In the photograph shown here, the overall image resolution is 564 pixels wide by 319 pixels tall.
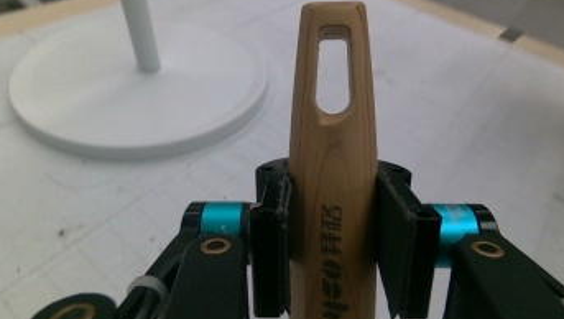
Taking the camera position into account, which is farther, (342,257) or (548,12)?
(548,12)

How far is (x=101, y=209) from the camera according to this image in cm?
22.6

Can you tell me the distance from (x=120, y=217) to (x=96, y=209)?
0.02 metres

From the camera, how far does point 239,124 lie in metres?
0.29

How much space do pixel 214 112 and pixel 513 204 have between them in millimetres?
236

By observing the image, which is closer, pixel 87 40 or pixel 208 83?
pixel 208 83

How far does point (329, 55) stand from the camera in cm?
38.1

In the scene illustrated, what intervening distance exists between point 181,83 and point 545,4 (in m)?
2.90

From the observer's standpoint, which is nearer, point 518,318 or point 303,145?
point 518,318

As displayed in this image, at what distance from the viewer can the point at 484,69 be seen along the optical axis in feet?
1.28

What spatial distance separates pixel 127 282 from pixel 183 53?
0.728ft

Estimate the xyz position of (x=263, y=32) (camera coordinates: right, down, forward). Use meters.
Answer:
(-0.020, -0.143, 0.407)

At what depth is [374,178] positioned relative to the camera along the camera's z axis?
7.9cm

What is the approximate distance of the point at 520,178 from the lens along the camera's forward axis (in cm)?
27.4

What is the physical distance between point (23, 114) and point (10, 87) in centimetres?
3.9

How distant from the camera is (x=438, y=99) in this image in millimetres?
341

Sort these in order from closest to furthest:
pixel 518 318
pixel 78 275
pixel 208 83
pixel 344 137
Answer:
pixel 518 318 < pixel 344 137 < pixel 78 275 < pixel 208 83

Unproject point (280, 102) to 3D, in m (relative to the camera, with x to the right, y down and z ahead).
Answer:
(-0.001, -0.050, 0.317)

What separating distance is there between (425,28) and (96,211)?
0.42m

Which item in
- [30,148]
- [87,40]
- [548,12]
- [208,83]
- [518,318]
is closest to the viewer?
[518,318]

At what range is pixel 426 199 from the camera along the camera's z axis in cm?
25.1

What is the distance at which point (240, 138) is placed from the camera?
0.28 metres

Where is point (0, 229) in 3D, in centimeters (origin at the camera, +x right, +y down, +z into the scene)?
(-16.4, 4.1, 21.2)
